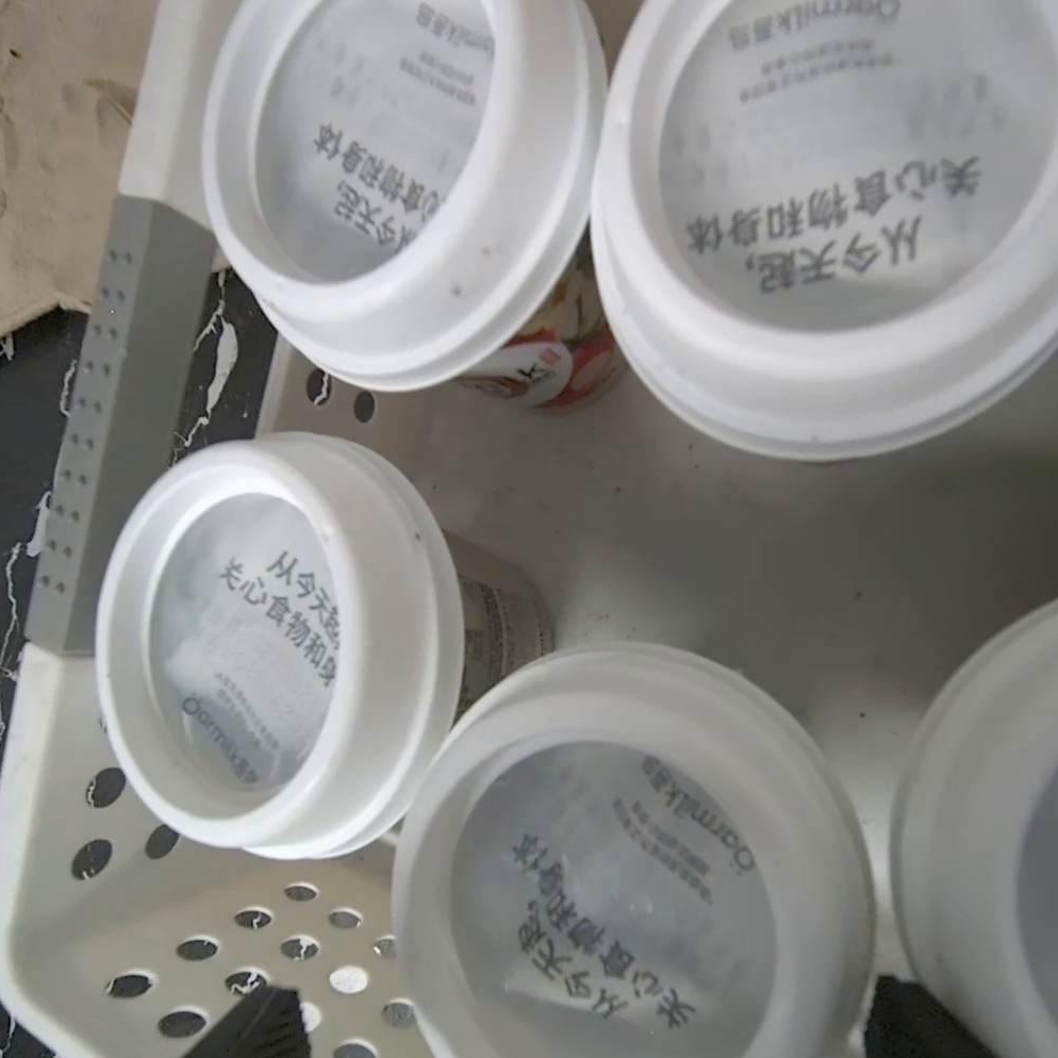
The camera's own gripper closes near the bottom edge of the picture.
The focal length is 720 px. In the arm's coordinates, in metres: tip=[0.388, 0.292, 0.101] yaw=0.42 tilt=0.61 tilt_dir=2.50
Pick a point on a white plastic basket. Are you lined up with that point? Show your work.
White plastic basket: at (843, 575)
Where the gripper would land if it went straight down: (616, 989)
Error right in the picture ≈ 0.033 m
Error up in the picture ≈ 0.063 m
Picture right, in the arm's axes = (cos(yaw), sin(yaw)) = (cos(0.42), sin(0.42)) = (0.913, 0.408)
Picture up, in the arm's axes = (-sin(yaw), cos(yaw)) = (-0.408, 0.913)
Move = error right × picture right + error up × picture up = 0.033 × (0.913, 0.408) + 0.063 × (-0.408, 0.913) = (0.004, 0.071) m
Target = tip + move = (0.388, 0.292) + (0.004, 0.071) = (0.392, 0.363) m
Length of the move = √(0.004² + 0.071²) = 0.071 m
Lined up (within 0.02 m)? 0.071 ≥ 0.02, so no
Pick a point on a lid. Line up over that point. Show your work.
Lid: at (410, 87)
Where the gripper would land if it went straight down: (616, 989)
Error right in the picture ≈ -0.034 m
Error up in the picture ≈ 0.134 m
Picture right, in the arm's axes = (cos(yaw), sin(yaw)) = (cos(0.42), sin(0.42)) = (0.913, 0.408)
Picture up, in the arm's axes = (-sin(yaw), cos(yaw)) = (-0.408, 0.913)
Move = error right × picture right + error up × picture up = -0.034 × (0.913, 0.408) + 0.134 × (-0.408, 0.913) = (-0.086, 0.108) m
Target = tip + move = (0.388, 0.292) + (-0.086, 0.108) = (0.302, 0.400) m
Length of the move = √((-0.086)² + 0.108²) = 0.138 m
Lined up before the move (within 0.02 m)? 0.138 ≥ 0.02, so no
